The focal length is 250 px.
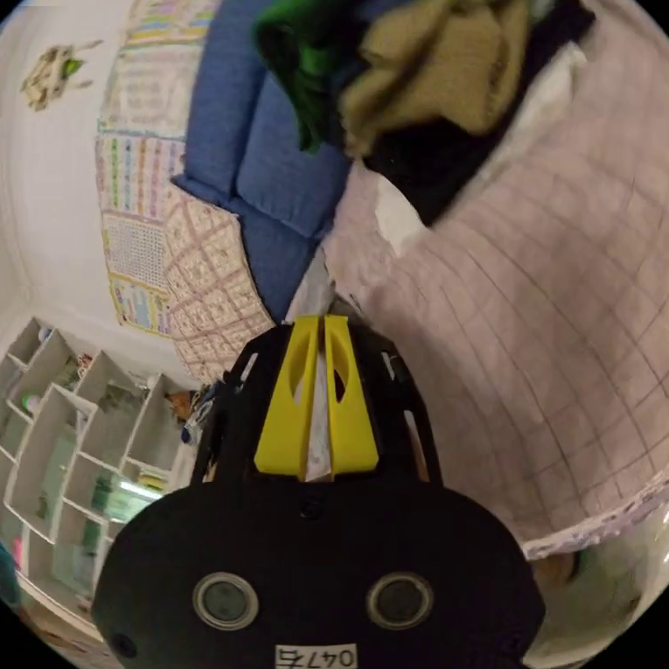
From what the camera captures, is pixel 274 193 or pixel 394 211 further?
pixel 274 193

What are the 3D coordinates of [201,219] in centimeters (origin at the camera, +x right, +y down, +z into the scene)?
(-42.9, -36.6, 67.5)

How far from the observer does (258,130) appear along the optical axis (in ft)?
1.567

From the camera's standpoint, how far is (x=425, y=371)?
0.660ft

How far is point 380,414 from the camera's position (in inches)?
2.96

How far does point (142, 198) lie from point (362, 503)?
59.83 inches

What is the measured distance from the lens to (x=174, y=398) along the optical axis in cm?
162.7

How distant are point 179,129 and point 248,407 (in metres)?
1.292

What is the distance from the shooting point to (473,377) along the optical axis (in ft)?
0.514

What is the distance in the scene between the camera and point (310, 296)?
0.660 m

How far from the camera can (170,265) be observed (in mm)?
819

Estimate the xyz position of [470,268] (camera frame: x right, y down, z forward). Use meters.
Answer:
(0.105, -0.050, 0.171)

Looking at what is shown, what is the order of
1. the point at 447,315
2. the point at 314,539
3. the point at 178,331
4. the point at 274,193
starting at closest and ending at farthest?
the point at 314,539, the point at 447,315, the point at 274,193, the point at 178,331

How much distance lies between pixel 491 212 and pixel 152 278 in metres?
1.695

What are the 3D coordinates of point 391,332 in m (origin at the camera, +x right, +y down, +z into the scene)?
(0.060, -0.002, 0.259)

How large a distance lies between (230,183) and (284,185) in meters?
0.218

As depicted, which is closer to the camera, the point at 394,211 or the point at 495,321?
the point at 495,321

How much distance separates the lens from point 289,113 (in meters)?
0.426

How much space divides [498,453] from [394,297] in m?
0.186

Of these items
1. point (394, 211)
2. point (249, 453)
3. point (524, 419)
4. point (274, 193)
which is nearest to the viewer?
point (249, 453)

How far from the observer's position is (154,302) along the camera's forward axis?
1387 mm

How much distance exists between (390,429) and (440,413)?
0.127 meters

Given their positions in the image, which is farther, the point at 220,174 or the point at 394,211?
the point at 220,174
